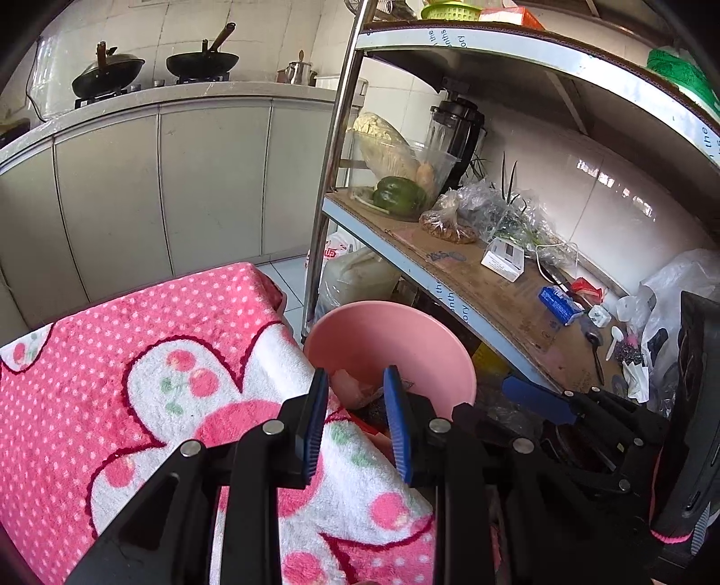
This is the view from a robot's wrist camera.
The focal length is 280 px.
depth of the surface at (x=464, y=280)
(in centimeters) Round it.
39 centimeters.
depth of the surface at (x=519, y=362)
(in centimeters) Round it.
33 centimeters.
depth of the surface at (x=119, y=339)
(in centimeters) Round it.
22 centimeters.
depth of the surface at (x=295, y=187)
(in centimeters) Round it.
103 centimeters.
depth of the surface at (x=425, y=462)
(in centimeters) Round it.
7 centimeters.
